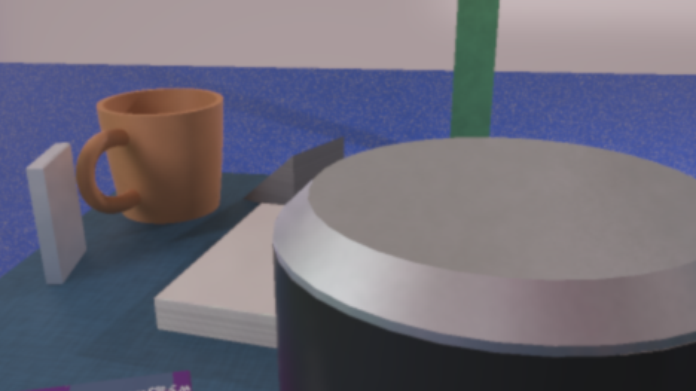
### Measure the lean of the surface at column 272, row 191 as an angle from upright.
approx. 0°

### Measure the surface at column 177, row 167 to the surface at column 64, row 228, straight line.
approx. 8 centimeters

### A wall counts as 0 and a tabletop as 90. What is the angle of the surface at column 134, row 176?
approx. 7°

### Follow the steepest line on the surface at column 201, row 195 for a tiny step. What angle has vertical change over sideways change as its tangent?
approx. 83°

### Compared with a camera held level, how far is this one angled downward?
approx. 20°

